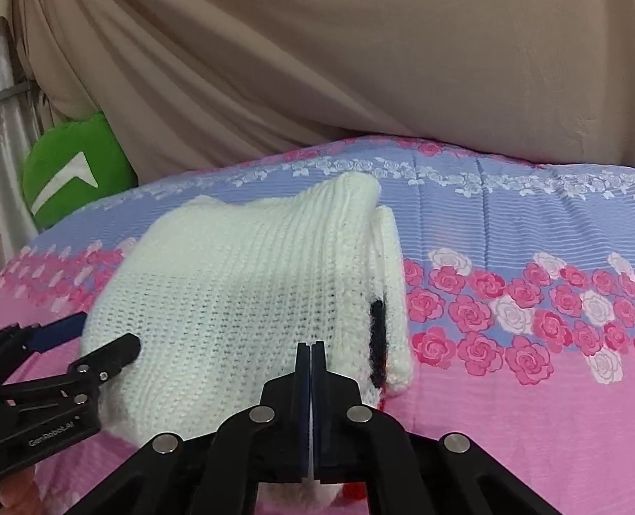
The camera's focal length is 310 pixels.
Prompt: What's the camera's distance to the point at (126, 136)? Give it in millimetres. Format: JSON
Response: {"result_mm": 561}

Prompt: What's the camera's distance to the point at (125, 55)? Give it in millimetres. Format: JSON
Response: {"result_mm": 417}

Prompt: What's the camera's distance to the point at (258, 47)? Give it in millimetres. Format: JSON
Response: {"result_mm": 378}

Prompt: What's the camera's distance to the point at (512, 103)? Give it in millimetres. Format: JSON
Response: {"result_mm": 341}

